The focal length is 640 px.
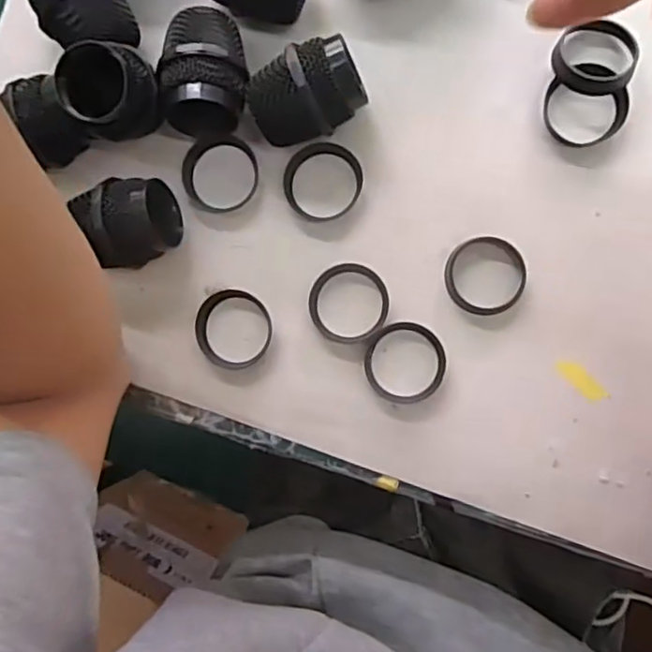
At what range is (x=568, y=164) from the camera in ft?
1.165

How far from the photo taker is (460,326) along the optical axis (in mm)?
359

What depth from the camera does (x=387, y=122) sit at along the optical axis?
1.202 feet

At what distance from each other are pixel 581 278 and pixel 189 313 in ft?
0.727

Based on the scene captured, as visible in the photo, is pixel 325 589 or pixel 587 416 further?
pixel 325 589

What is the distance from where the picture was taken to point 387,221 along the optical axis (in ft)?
1.188

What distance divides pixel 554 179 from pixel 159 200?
0.711 ft

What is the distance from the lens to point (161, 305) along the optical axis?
0.376 m

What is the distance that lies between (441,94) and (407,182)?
55mm

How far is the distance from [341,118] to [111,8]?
140 mm

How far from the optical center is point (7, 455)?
0.882 ft

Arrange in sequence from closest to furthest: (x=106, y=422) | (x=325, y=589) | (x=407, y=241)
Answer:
(x=106, y=422) < (x=407, y=241) < (x=325, y=589)

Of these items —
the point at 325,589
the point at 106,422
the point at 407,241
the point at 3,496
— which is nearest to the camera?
the point at 3,496

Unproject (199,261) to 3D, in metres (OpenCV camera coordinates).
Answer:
(-0.074, -0.037, 0.371)

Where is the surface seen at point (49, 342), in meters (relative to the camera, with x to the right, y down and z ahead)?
(-0.117, 0.007, 0.269)

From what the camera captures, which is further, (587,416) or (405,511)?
(405,511)

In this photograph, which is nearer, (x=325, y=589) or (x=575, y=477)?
(x=575, y=477)

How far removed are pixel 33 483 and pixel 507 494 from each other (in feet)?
0.788

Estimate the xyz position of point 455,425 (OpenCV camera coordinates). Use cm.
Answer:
(7.3, 5.6, 35.8)

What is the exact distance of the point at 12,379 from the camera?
0.900ft

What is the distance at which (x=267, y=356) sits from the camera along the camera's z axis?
367 millimetres

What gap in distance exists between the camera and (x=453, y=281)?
0.351m

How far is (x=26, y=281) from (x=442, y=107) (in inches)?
9.57
